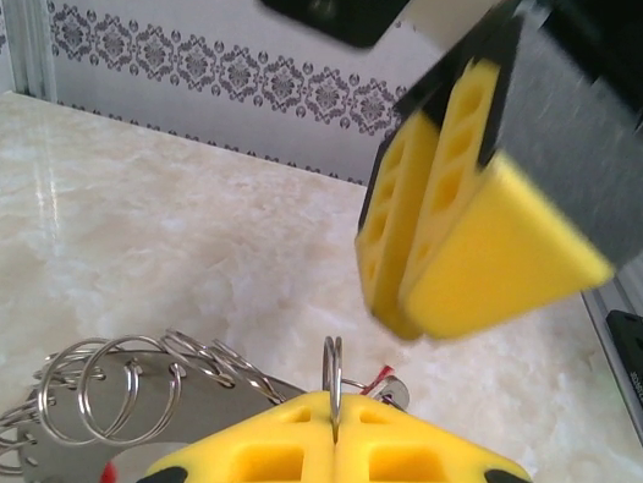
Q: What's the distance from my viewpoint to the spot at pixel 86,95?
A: 692 mm.
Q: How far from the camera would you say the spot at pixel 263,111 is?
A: 641 mm.
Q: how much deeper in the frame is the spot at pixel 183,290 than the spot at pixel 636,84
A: 242 mm.
